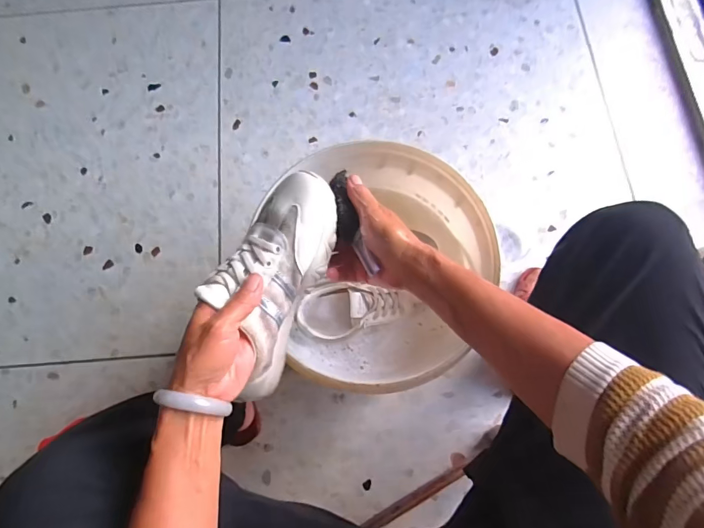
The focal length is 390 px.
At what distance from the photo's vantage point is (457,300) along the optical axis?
33.7 cm

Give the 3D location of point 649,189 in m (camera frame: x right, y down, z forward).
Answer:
(0.669, -0.168, 0.875)

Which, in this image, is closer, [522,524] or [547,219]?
[522,524]

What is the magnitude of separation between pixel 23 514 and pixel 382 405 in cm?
55.8

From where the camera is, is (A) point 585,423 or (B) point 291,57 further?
(B) point 291,57

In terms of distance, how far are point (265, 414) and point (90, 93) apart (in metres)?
0.859

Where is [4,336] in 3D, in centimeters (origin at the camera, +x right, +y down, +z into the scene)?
(-71.6, 14.9, 80.1)

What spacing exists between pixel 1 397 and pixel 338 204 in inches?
33.27

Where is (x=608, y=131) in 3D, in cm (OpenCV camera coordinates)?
(59.6, -30.9, 90.5)

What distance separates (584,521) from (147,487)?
1.154ft

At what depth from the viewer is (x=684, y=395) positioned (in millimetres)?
245

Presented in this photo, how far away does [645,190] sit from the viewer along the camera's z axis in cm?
87.5

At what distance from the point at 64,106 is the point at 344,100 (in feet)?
2.183

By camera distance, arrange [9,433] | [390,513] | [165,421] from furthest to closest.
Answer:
[9,433], [390,513], [165,421]

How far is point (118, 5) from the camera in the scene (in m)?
1.009

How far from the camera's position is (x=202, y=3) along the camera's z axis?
3.304 feet

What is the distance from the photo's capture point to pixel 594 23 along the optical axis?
100.9 centimetres

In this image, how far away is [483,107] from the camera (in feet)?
3.023

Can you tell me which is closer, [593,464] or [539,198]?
[593,464]

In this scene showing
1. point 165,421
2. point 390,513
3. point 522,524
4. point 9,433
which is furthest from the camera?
point 9,433

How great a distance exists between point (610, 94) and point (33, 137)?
1.392 metres

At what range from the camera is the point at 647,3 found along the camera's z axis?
1.011 meters

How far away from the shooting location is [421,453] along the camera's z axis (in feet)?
2.415
